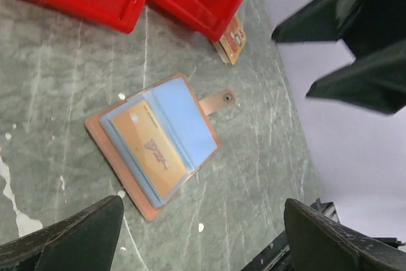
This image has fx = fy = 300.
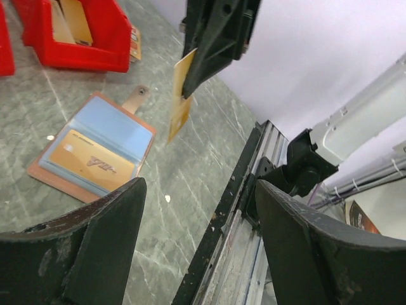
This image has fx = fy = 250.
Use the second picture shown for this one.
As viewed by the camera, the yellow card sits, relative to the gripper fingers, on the left.
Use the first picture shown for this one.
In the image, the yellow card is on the left.
